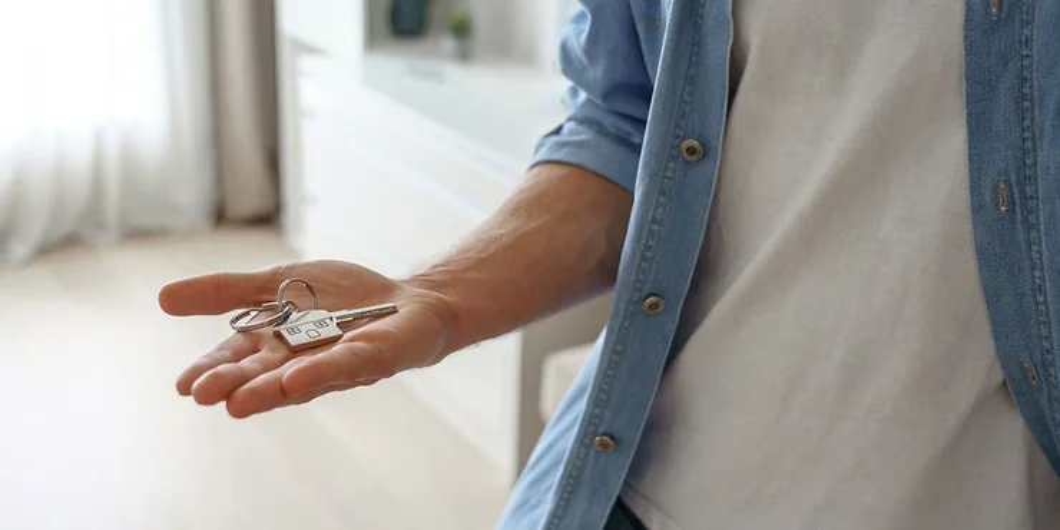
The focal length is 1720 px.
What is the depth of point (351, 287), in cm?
99.8
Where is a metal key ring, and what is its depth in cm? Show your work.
Pixel: (270, 321)
Opposite edges: (229, 324), (297, 307)
Apparent size = sqrt((297 - 229)**2 + (324 - 307)**2) = 70 px
Actual size ~ 3.9 cm
Depth = focal length * actual size / apparent size = 1720 * 3.9 / 70 = 95.8 cm
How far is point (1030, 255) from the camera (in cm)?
86.9
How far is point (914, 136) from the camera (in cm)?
89.8
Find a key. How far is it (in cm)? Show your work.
Pixel: (323, 325)
Opposite edges: (274, 334), (396, 305)
Apparent size = sqrt((396 - 274)**2 + (334 - 305)**2) = 125 px
Actual size ~ 6.9 cm
Depth = focal length * actual size / apparent size = 1720 * 6.9 / 125 = 94.9 cm
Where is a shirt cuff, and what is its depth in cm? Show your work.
Pixel: (590, 152)
Opposite edges: (542, 138), (638, 165)
Apparent size = sqrt((638 - 542)**2 + (165 - 138)**2) = 100 px
Actual size ~ 6.1 cm
Depth = focal length * actual size / apparent size = 1720 * 6.1 / 100 = 104.9 cm
